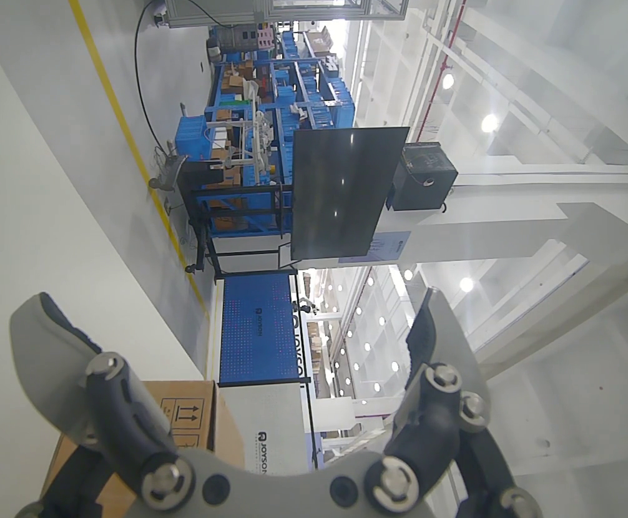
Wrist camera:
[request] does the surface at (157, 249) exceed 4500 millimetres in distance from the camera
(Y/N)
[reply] N
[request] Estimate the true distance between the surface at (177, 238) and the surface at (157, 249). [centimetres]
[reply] 45.8
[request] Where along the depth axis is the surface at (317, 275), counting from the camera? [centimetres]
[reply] 589.1
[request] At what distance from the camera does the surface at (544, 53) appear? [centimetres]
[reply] 398.3
